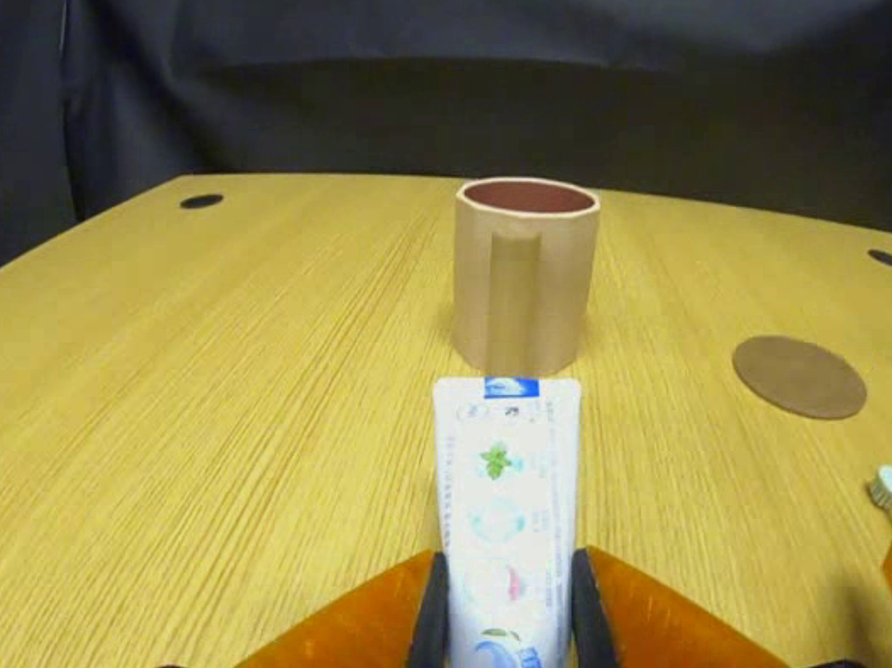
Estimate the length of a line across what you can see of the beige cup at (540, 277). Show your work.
Real span ≈ 6.4 cm
Edges: (454, 273), (588, 280)
Apparent span = √((588 - 454)² + (280 - 273)²) = 134 px
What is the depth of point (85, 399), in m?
0.221
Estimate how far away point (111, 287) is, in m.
0.327
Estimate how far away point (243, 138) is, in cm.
61.7
